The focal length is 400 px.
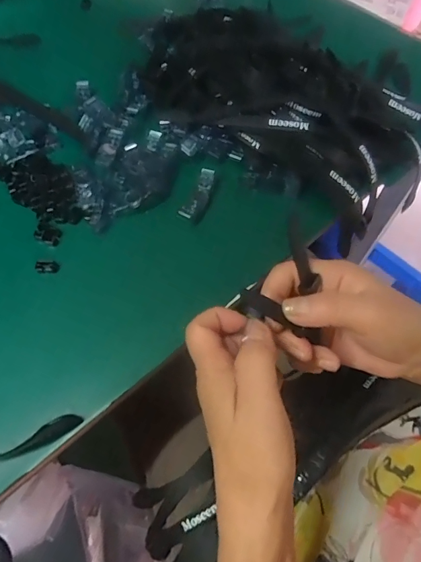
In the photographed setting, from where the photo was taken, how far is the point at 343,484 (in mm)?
350

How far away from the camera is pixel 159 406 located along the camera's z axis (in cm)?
43.4

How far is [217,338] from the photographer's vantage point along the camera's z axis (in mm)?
259

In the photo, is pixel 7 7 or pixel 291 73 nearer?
pixel 291 73

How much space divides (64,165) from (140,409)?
0.871 feet

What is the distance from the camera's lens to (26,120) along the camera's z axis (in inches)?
17.02

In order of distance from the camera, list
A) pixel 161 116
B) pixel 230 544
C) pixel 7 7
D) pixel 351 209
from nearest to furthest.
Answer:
pixel 230 544, pixel 351 209, pixel 161 116, pixel 7 7

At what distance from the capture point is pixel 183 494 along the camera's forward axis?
39.8cm

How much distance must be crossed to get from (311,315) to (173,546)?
0.286 meters

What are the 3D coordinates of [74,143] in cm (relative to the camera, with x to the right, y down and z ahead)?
(-14.6, -14.9, 42.2)

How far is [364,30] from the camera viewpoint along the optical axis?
1.702 ft

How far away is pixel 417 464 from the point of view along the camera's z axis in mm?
326

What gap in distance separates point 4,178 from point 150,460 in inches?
12.55

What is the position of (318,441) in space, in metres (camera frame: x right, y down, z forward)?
(0.103, 0.152, 0.398)

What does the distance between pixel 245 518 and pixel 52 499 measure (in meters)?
0.772

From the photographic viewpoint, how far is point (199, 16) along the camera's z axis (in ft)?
1.578

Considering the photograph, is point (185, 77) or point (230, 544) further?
point (185, 77)

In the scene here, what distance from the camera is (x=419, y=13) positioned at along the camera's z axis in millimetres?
600

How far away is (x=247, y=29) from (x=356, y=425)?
457 mm

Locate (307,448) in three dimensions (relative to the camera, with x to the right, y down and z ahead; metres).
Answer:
(0.092, 0.157, 0.394)

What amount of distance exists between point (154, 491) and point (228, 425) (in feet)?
0.801

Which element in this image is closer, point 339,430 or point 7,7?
point 339,430

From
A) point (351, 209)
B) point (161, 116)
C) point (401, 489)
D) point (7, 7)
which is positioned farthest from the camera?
point (7, 7)
